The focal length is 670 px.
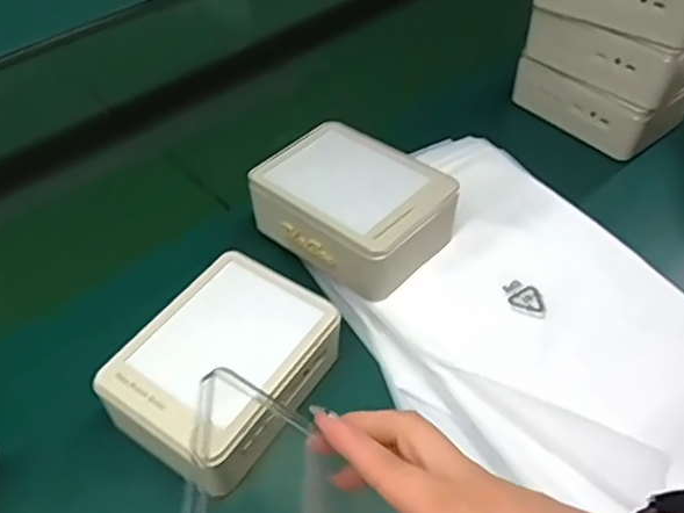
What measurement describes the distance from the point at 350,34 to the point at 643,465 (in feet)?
2.55

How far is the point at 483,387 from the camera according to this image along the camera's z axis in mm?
447

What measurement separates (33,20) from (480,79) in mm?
853

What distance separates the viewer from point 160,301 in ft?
1.73

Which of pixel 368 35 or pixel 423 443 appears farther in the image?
pixel 368 35

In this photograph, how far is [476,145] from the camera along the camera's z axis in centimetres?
63.2

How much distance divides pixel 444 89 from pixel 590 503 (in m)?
0.51

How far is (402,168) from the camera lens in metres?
0.53

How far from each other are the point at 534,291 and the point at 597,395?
0.09 metres

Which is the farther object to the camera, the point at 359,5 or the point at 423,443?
the point at 359,5

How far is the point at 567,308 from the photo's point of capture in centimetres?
50.1

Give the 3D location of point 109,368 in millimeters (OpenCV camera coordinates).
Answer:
(-147, 71, 414)

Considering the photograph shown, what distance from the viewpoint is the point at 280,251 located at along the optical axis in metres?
0.55

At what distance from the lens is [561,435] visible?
432mm

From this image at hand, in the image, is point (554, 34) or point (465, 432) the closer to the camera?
point (465, 432)

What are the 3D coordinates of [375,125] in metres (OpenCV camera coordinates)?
(0.040, -0.158, 0.807)

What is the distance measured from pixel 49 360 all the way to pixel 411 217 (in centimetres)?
29.0

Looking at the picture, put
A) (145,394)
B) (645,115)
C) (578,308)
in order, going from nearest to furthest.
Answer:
(145,394) → (578,308) → (645,115)

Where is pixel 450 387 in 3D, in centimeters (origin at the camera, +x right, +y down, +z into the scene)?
(7.3, 8.8, 45.5)

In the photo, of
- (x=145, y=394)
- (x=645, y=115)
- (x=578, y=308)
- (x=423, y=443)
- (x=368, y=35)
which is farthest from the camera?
(x=368, y=35)

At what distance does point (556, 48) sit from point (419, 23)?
0.37 metres

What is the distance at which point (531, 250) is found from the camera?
0.53 m

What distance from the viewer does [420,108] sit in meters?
0.79
